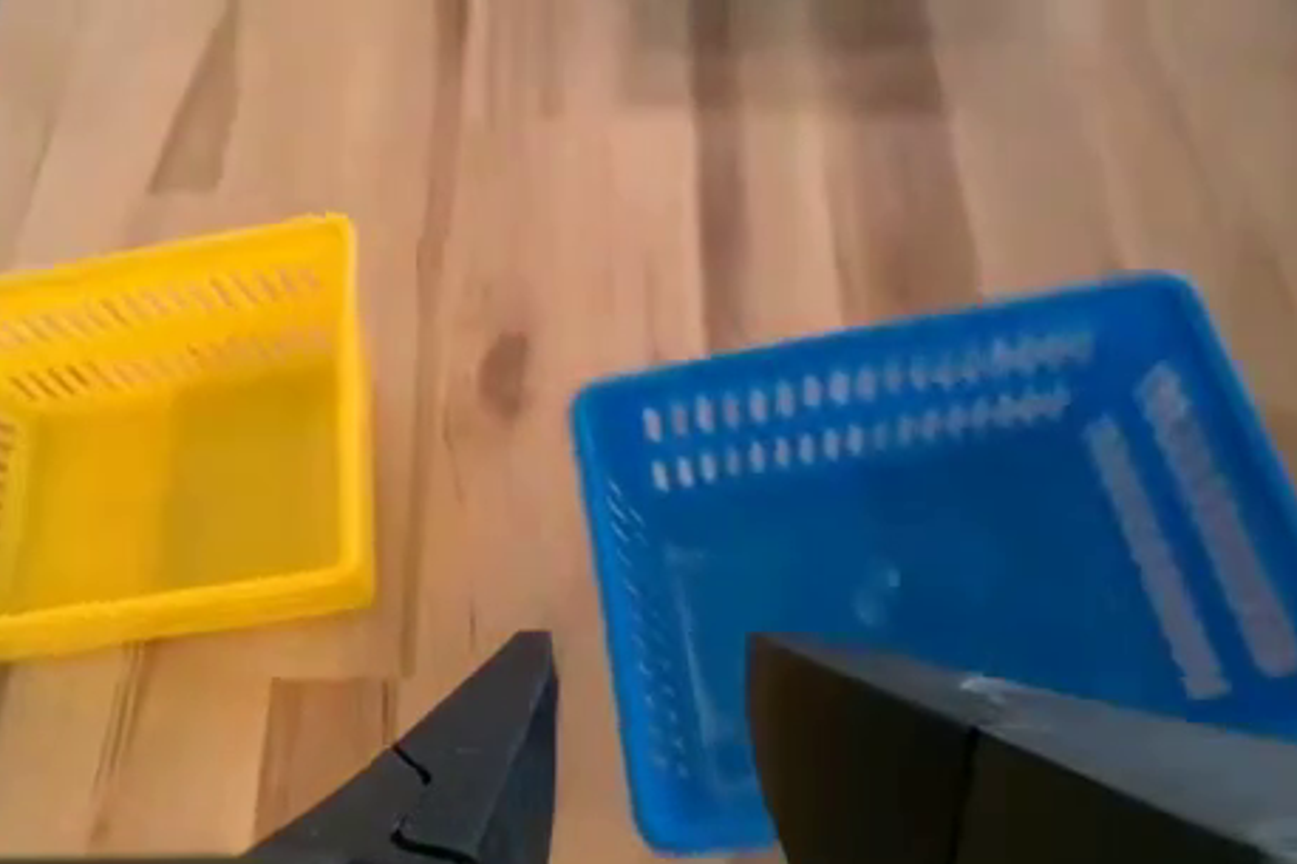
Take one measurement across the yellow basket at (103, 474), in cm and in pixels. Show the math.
Actual size: about 11.0 cm
Opposite edges: (50, 270), (104, 643)
Size in pixels = sqrt((104 - 50)^2 + (643 - 270)^2) = 377 px
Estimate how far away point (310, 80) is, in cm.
36.2
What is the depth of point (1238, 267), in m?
0.28
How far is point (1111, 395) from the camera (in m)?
0.25
